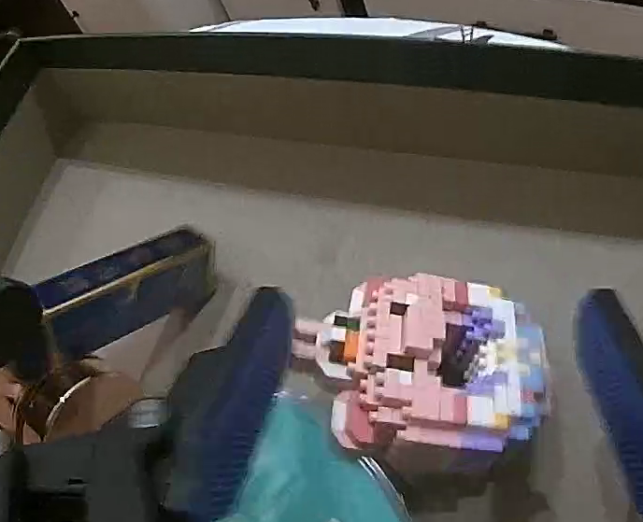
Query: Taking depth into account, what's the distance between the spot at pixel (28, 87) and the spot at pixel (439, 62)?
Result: Approximately 0.187 metres.
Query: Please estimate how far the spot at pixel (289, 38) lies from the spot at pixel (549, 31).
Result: Approximately 0.854 metres.
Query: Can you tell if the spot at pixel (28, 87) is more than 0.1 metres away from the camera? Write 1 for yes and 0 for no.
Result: 1
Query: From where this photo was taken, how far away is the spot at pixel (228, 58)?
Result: Approximately 0.187 metres.
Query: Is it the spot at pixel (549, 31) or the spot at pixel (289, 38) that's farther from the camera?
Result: The spot at pixel (549, 31).
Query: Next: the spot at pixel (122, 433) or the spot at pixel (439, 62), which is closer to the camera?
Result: The spot at pixel (122, 433).
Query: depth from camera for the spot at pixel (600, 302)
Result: Approximately 0.099 metres.
